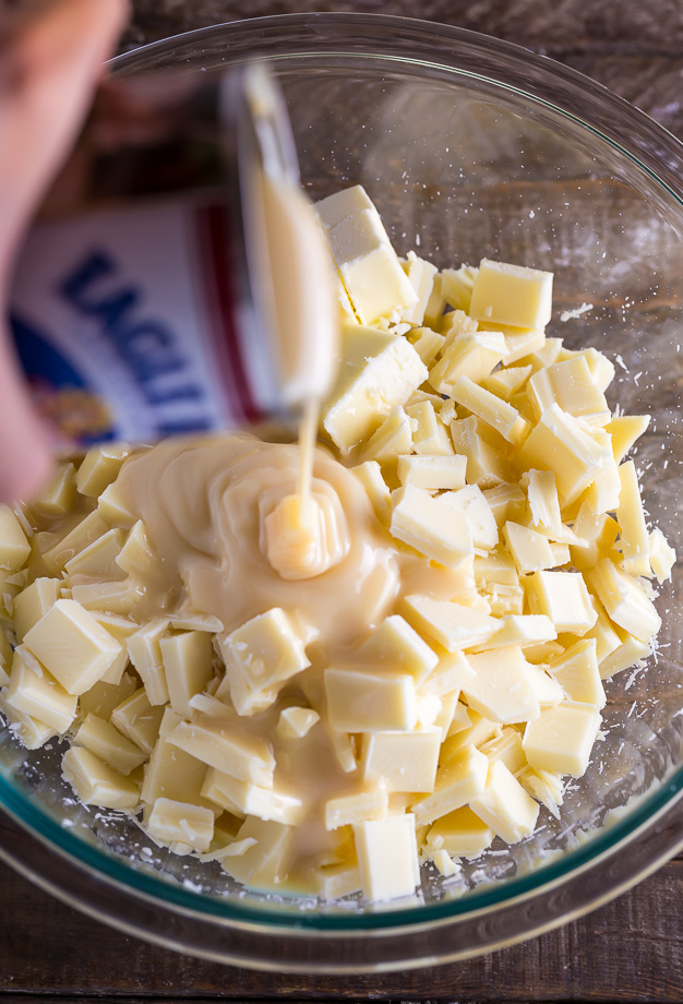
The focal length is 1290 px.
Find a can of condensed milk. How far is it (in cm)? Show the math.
Pixel: (177, 265)
Edge pixels: (134, 442), (219, 72)
Apparent span = √((219 - 134)² + (442 - 72)²) = 380 px
Real span ≈ 7.0 cm
Depth = focal length × real span / apparent span = 1290 × 7.0 / 380 = 23.8 cm
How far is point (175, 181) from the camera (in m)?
0.235
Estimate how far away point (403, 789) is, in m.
0.330
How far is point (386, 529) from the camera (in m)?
0.350
